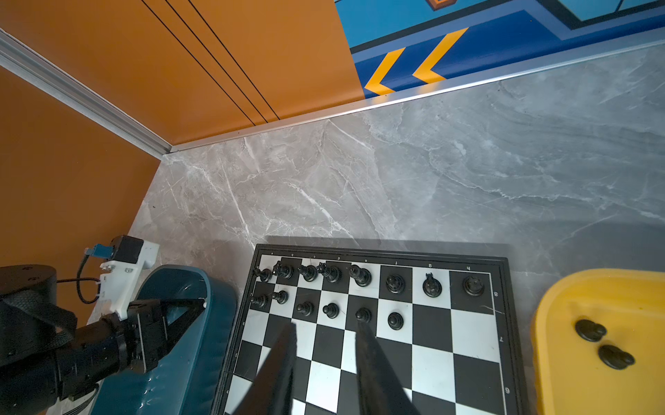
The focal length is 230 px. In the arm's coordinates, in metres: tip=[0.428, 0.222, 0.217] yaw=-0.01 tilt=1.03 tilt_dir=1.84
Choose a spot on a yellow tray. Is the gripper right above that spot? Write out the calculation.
Yellow tray: at (576, 287)
Where the gripper would land: (397, 334)
Offset right in the image ~ 0.142 m
Offset up in the image ~ 0.027 m
Image right, in the arm's axes = (cos(yaw), sin(yaw)) = (cos(-0.01), sin(-0.01)) = (1.000, -0.010)
Image up, in the arm's axes = (-sin(yaw), cos(yaw)) = (0.010, 1.000)
Move = offset right * image right + offset up * image up = 0.142 * (1.000, -0.010) + 0.027 * (0.010, 1.000) = (0.142, 0.026) m
New position = tip + move = (0.428, 0.222) + (0.142, 0.026) = (0.570, 0.248) m
Distance to move = sqrt(0.142**2 + 0.026**2) = 0.144 m
Lined up (within 0.02 m)? 0.144 >= 0.02, so no
